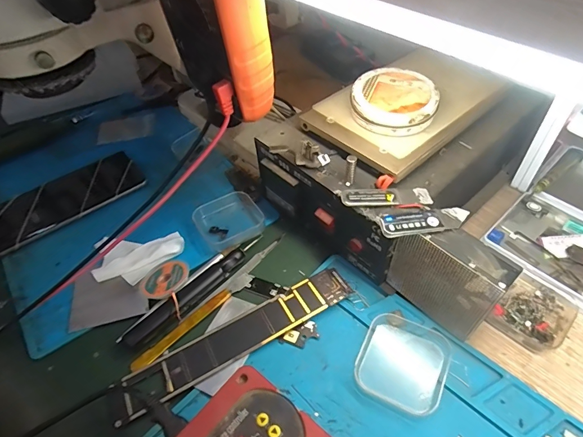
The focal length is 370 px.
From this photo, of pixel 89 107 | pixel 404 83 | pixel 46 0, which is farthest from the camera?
pixel 89 107

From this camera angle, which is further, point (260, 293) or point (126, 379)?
point (260, 293)

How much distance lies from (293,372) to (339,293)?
0.08 metres

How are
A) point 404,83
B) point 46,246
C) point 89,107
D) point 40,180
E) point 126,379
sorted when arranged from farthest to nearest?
point 89,107 → point 40,180 → point 46,246 → point 404,83 → point 126,379

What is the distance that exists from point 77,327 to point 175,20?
261mm

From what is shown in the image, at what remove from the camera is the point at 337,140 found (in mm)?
324

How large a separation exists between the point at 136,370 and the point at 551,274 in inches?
14.74

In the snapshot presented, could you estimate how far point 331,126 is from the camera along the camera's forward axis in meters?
0.33

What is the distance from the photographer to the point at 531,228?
0.38m

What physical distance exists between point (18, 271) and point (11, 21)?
0.22 meters

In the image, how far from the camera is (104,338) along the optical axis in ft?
1.05

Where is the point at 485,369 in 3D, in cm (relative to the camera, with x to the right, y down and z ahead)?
(14.9, 11.6, 27.7)

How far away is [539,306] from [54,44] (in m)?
0.44

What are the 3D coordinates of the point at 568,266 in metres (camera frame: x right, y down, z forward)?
(0.260, 0.045, 0.338)

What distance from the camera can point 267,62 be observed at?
258mm

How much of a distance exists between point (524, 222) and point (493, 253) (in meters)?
0.17

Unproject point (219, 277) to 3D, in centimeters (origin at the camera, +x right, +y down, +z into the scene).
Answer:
(-6.6, 5.5, 34.5)

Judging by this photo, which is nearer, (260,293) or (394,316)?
(394,316)

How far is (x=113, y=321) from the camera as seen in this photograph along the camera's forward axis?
1.077ft

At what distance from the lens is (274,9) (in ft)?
1.98

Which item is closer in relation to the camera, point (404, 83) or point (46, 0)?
point (46, 0)

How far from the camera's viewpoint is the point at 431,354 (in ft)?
0.95

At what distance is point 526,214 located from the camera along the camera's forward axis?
38.0 cm
